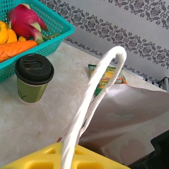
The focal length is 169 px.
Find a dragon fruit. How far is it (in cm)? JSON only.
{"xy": [26, 21], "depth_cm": 52.4}
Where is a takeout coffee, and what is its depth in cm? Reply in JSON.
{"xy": [33, 78], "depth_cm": 35.5}
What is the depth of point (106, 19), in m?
0.624
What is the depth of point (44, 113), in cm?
44.5
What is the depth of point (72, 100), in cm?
49.6
